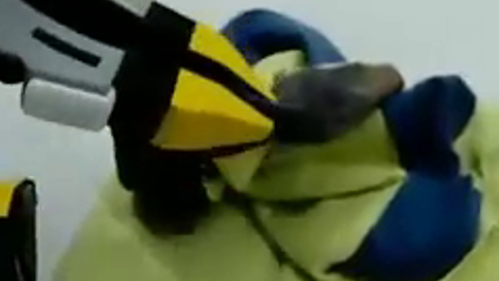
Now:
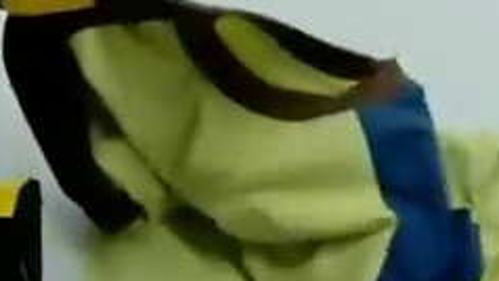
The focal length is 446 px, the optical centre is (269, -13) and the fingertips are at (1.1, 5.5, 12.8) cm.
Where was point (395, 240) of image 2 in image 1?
[392, 202]
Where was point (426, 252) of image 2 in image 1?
[426, 214]
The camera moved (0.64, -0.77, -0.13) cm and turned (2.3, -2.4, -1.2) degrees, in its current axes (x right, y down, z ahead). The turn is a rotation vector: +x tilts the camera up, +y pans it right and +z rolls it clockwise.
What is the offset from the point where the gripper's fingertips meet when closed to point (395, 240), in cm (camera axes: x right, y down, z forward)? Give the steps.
Match in image 1: (392, 202)
Lens distortion: too large to triangulate
Depth ~ 15.8 cm
Right of the camera ~ 5.2 cm
Down from the camera ~ 10.5 cm
From the fingertips = (right, down, depth) - fingertips = (5.2, 10.5, 15.8) - (1.1, 5.5, 12.8) = (4.1, 5.0, 3.0) cm
If I closed now, would that point be between the fingertips? no
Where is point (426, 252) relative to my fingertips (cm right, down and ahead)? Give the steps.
Match in image 1: (426, 214)
Lens distortion: too large to triangulate
Depth ~ 15.0 cm
Right of the camera ~ 6.4 cm
Down from the camera ~ 10.8 cm
From the fingertips = (right, down, depth) - fingertips = (6.4, 10.8, 15.0) - (1.1, 5.5, 12.8) = (5.3, 5.3, 2.2) cm
If I closed now, would that point be between the fingertips? no
